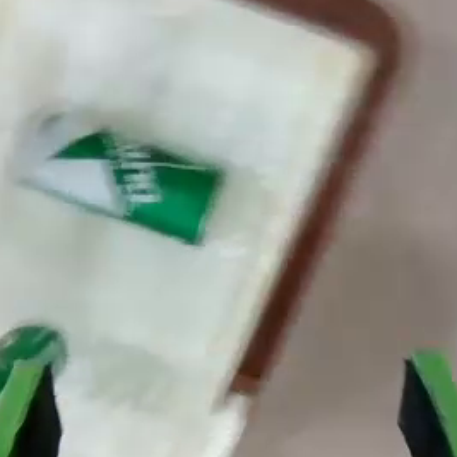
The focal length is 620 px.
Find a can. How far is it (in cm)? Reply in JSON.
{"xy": [74, 160], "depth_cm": 36.5}
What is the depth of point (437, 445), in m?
0.108
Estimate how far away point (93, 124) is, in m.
0.411
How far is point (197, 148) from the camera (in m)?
0.407
